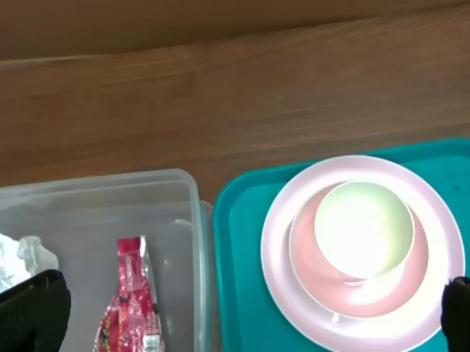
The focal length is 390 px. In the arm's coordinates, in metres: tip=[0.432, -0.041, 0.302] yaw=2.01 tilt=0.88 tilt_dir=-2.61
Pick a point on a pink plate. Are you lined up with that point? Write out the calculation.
Pink plate: at (375, 338)
Spot straight below the gripper: (291, 318)
Gap right in the picture ≈ 0.073 m
Gap up in the picture ≈ -0.017 m
Picture right, in the arm's axes = (cos(yaw), sin(yaw)) = (cos(2.01), sin(2.01)) = (-0.425, 0.905)
Picture up, in the arm's axes = (-sin(yaw), cos(yaw)) = (-0.905, -0.425)
Move = gap right * picture right + gap up * picture up = 0.073 * (-0.425, 0.905) + (-0.017) * (-0.905, -0.425) = (-0.016, 0.073) m
Goal = tip + move = (0.432, -0.041) + (-0.016, 0.073) = (0.416, 0.032) m
Distance to move = sqrt((-0.016)^2 + 0.073^2) = 0.075 m
Lined up (within 0.02 m)? 0.075 >= 0.02, so no
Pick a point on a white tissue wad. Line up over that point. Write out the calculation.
White tissue wad: at (9, 260)
Spot straight below the gripper: (291, 318)
Gap right in the picture ≈ -0.260 m
Gap up in the picture ≈ 0.046 m
Picture right, in the arm's axes = (cos(yaw), sin(yaw)) = (cos(2.01), sin(2.01)) = (-0.425, 0.905)
Picture up, in the arm's axes = (-sin(yaw), cos(yaw)) = (-0.905, -0.425)
Move = gap right * picture right + gap up * picture up = -0.260 * (-0.425, 0.905) + 0.046 * (-0.905, -0.425) = (0.069, -0.255) m
Goal = tip + move = (0.432, -0.041) + (0.069, -0.255) = (0.501, -0.296) m
Distance to move = sqrt(0.069^2 + (-0.255)^2) = 0.264 m
Already lined up (within 0.02 m)? 0.264 >= 0.02, so no
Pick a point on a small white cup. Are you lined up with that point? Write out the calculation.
Small white cup: at (365, 223)
Spot straight below the gripper: (291, 318)
Gap right in the picture ≈ 0.061 m
Gap up in the picture ≈ 0.066 m
Picture right, in the arm's axes = (cos(yaw), sin(yaw)) = (cos(2.01), sin(2.01)) = (-0.425, 0.905)
Picture up, in the arm's axes = (-sin(yaw), cos(yaw)) = (-0.905, -0.425)
Move = gap right * picture right + gap up * picture up = 0.061 * (-0.425, 0.905) + 0.066 * (-0.905, -0.425) = (-0.086, 0.027) m
Goal = tip + move = (0.432, -0.041) + (-0.086, 0.027) = (0.346, -0.014) m
Distance to move = sqrt((-0.086)^2 + 0.027^2) = 0.090 m
Lined up (within 0.02 m)? 0.090 >= 0.02, so no
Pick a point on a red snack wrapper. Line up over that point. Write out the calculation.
Red snack wrapper: at (129, 347)
Spot straight below the gripper: (291, 318)
Gap right in the picture ≈ -0.149 m
Gap up in the picture ≈ -0.026 m
Picture right, in the arm's axes = (cos(yaw), sin(yaw)) = (cos(2.01), sin(2.01)) = (-0.425, 0.905)
Picture up, in the arm's axes = (-sin(yaw), cos(yaw)) = (-0.905, -0.425)
Move = gap right * picture right + gap up * picture up = -0.149 * (-0.425, 0.905) + (-0.026) * (-0.905, -0.425) = (0.087, -0.124) m
Goal = tip + move = (0.432, -0.041) + (0.087, -0.124) = (0.519, -0.165) m
Distance to move = sqrt(0.087^2 + (-0.124)^2) = 0.151 m
Already lined up (within 0.02 m)? 0.151 >= 0.02, so no
